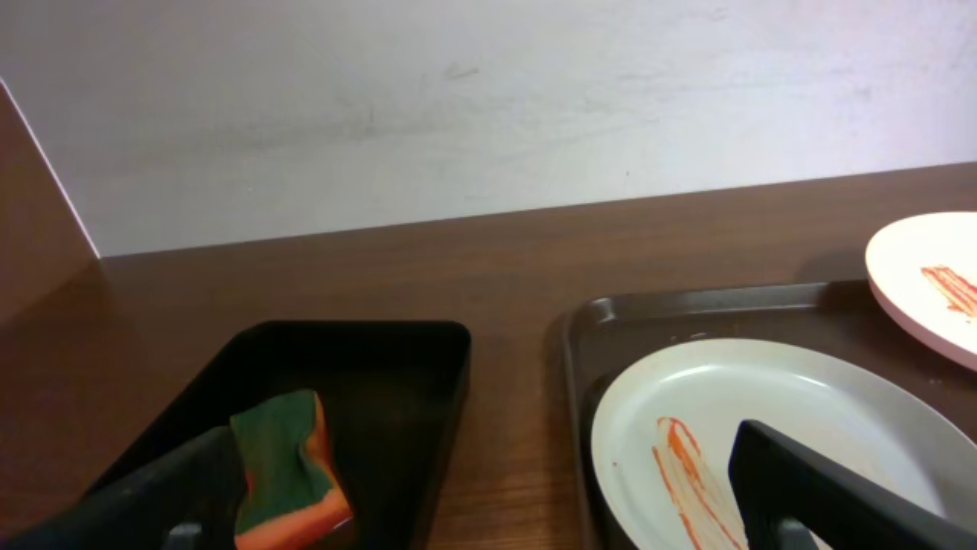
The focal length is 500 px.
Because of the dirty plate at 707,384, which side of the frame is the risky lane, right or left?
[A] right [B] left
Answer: [A] right
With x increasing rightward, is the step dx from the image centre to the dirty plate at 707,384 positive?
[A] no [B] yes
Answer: [B] yes
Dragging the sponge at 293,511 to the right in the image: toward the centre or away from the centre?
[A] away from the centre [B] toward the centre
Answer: [B] toward the centre
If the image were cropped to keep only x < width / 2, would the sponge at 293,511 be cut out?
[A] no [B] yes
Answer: [A] no
